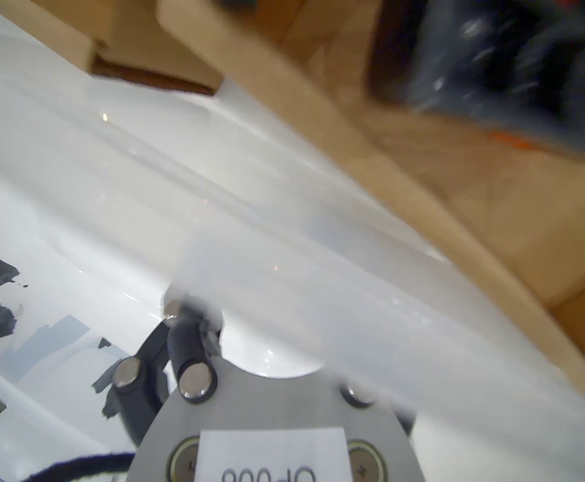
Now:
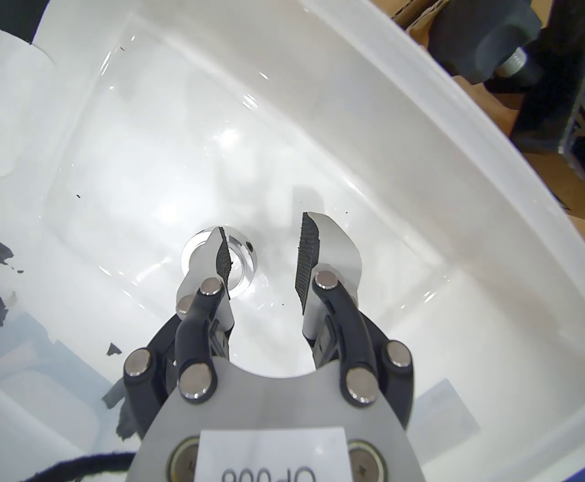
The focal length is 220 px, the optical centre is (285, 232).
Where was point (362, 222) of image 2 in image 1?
[303, 207]
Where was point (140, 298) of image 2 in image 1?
[129, 294]
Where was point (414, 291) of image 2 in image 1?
[387, 281]
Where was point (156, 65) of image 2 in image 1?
[57, 75]
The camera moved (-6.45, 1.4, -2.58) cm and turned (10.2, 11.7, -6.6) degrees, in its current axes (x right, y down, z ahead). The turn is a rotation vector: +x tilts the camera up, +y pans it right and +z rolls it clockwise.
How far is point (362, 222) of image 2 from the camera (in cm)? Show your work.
Same point in image 1: (303, 207)
Lens distortion: small
Corrected for the turn = (303, 207) rotated by (-10.2, -11.7, 6.6) degrees = (258, 246)
Parallax in x = 258 - 362 = -104 px
Pixels from centre = 258 - 285 = -27 px
Depth = (focal length * move right - pixels from centre * move ahead) / parallax = (220 * (-6.45) - (-27) * (-2.58)) / (-104) = (-1419 - 69.66) / (-104) = -1488.66 / (-104) = 14.3 cm
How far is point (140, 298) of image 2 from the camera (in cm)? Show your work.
Same point in image 1: (129, 294)
Lens distortion: small
Corrected for the turn = (129, 294) rotated by (-10.2, -11.7, 6.6) degrees = (22, 330)
Parallax in x = 22 - 140 = -118 px
Pixels from centre = 22 - 285 = -263 px
Depth = (focal length * move right - pixels from centre * move ahead) / parallax = (220 * (-6.45) - (-263) * (-2.58)) / (-118) = (-1419 - 678.54) / (-118) = -2097.54 / (-118) = 17.8 cm
